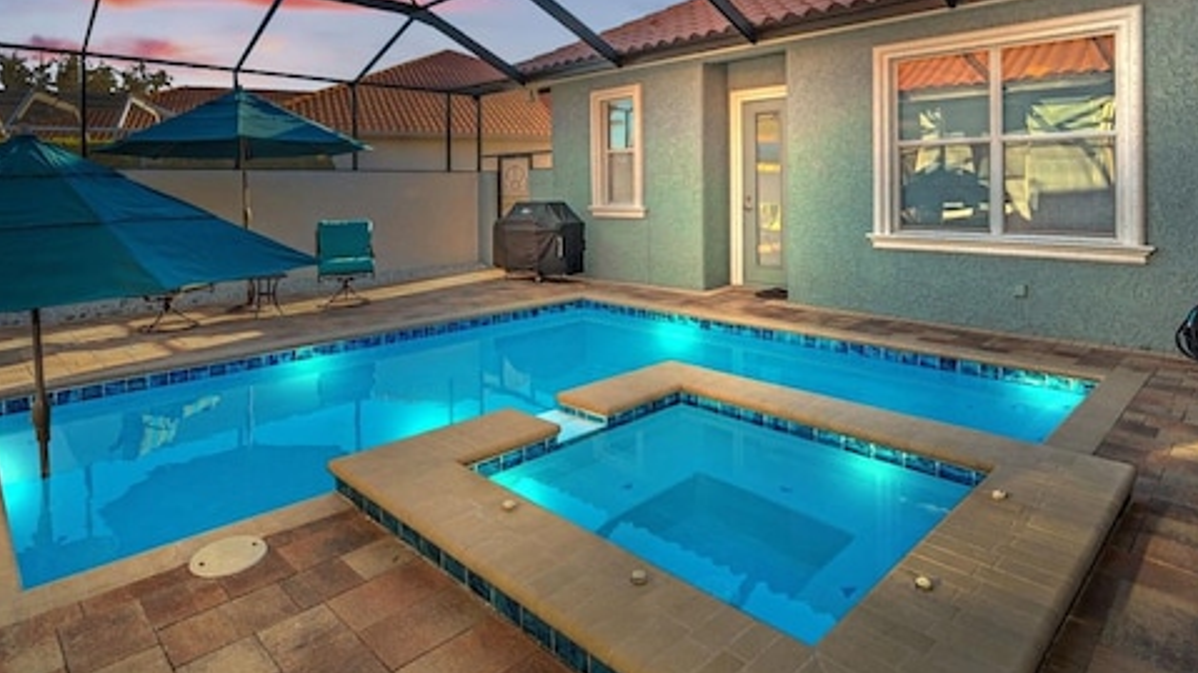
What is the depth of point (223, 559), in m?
3.27
